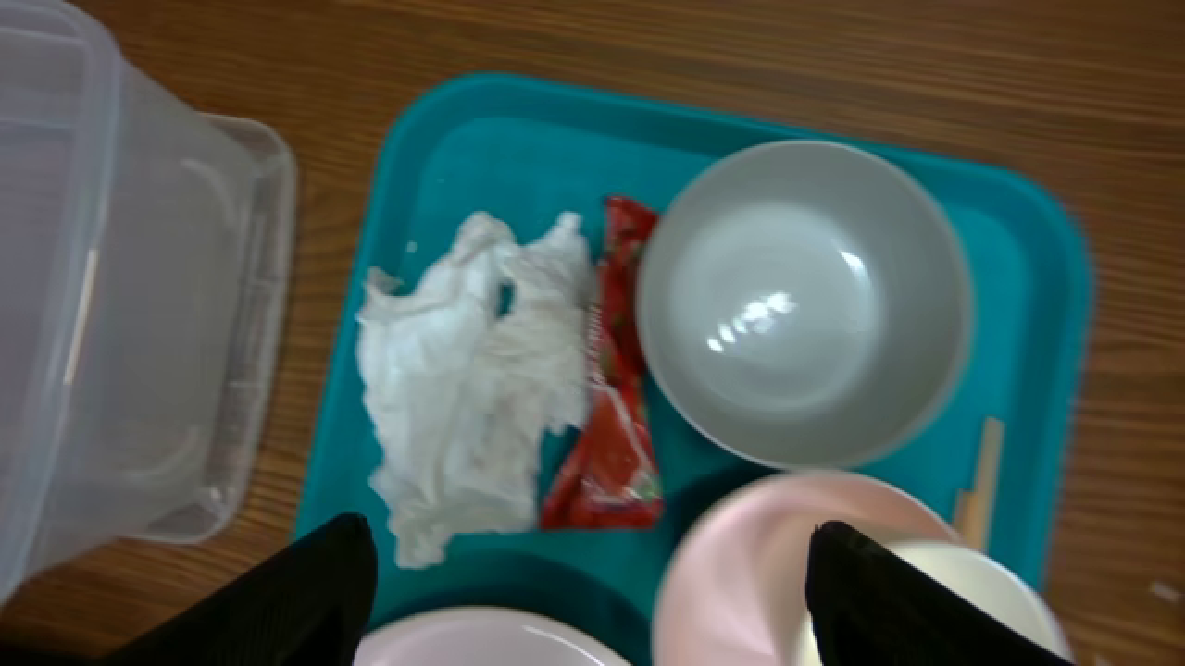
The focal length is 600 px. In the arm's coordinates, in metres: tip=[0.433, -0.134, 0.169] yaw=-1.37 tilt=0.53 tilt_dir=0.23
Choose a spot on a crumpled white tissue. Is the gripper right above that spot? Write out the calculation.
Crumpled white tissue: pixel (463, 378)
Spot straight below the gripper: (595, 446)
Gap right in the image ≈ -0.051 m
Gap up in the image ≈ 0.026 m
Image right, in the arm's axes = (cos(yaw), sin(yaw)) = (cos(-1.37), sin(-1.37)) = (0.199, -0.980)
Image up, in the arm's axes = (-sin(yaw), cos(yaw)) = (0.980, 0.199)
Move = gap right × image right + gap up × image up = -0.051 × (0.199, -0.980) + 0.026 × (0.980, 0.199) = (0.015, 0.055) m
Target = tip + move = (0.433, -0.134) + (0.015, 0.055) = (0.448, -0.079) m
Length of the move = √(0.015² + 0.055²) = 0.057 m
Lined up (within 0.02 m)? 0.057 ≥ 0.02, so no
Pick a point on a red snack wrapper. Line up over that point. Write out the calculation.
Red snack wrapper: pixel (615, 378)
Spot straight below the gripper: (595, 446)
Gap right in the image ≈ 0.007 m
Gap up in the image ≈ 0.026 m
Image right, in the arm's axes = (cos(yaw), sin(yaw)) = (cos(-1.37), sin(-1.37)) = (0.199, -0.980)
Image up, in the arm's axes = (-sin(yaw), cos(yaw)) = (0.980, 0.199)
Move = gap right × image right + gap up × image up = 0.007 × (0.199, -0.980) + 0.026 × (0.980, 0.199) = (0.027, -0.002) m
Target = tip + move = (0.433, -0.134) + (0.027, -0.002) = (0.460, -0.136) m
Length of the move = √(0.027² + (-0.002)²) = 0.027 m
Lined up before the move (within 0.02 m)? 0.027 ≥ 0.02, so no
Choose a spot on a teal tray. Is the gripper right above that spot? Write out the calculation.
Teal tray: pixel (463, 128)
Spot straight below the gripper: (595, 446)
Gap right in the image ≈ -0.063 m
Gap up in the image ≈ 0.138 m
Image right, in the arm's axes = (cos(yaw), sin(yaw)) = (cos(-1.37), sin(-1.37)) = (0.199, -0.980)
Image up, in the arm's axes = (-sin(yaw), cos(yaw)) = (0.980, 0.199)
Move = gap right × image right + gap up × image up = -0.063 × (0.199, -0.980) + 0.138 × (0.980, 0.199) = (0.123, 0.089) m
Target = tip + move = (0.433, -0.134) + (0.123, 0.089) = (0.556, -0.045) m
Length of the move = √(0.123² + 0.089²) = 0.152 m
Lined up (within 0.02 m)? 0.152 ≥ 0.02, so no
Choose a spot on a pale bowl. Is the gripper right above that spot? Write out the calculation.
Pale bowl: pixel (798, 304)
Spot straight below the gripper: (595, 446)
Gap right in the image ≈ 0.086 m
Gap up in the image ≈ 0.059 m
Image right, in the arm's axes = (cos(yaw), sin(yaw)) = (cos(-1.37), sin(-1.37)) = (0.199, -0.980)
Image up, in the arm's axes = (-sin(yaw), cos(yaw)) = (0.980, 0.199)
Move = gap right × image right + gap up × image up = 0.086 × (0.199, -0.980) + 0.059 × (0.980, 0.199) = (0.075, -0.073) m
Target = tip + move = (0.433, -0.134) + (0.075, -0.073) = (0.508, -0.207) m
Length of the move = √(0.075² + (-0.073)²) = 0.105 m
Lined up (within 0.02 m)? 0.105 ≥ 0.02, so no
